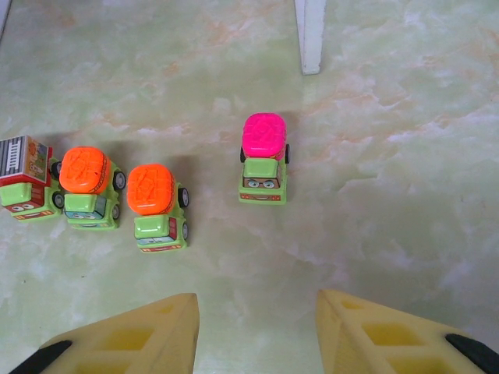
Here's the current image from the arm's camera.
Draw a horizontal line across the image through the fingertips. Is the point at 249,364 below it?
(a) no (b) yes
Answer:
(b) yes
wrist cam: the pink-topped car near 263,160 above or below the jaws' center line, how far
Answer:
0.014 m up
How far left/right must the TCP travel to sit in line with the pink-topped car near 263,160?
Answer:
0.005 m to the right
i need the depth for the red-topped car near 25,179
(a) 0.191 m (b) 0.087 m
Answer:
(a) 0.191 m
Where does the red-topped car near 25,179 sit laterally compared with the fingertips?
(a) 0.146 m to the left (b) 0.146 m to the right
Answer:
(a) 0.146 m to the left
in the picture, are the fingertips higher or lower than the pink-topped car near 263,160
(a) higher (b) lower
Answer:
(b) lower
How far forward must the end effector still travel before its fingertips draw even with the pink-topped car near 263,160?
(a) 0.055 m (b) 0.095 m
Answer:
(b) 0.095 m
